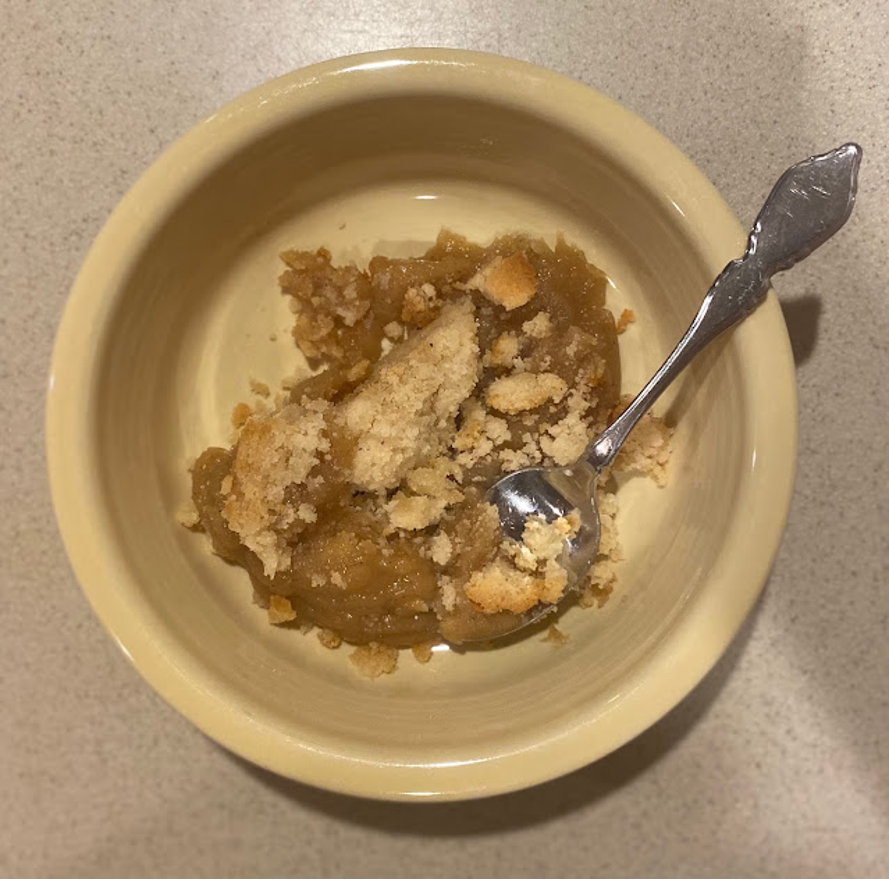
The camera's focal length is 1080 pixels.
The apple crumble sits 26.2 cm from the camera.
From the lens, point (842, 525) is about 29.1 cm away.
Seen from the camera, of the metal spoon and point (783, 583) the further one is point (783, 583).
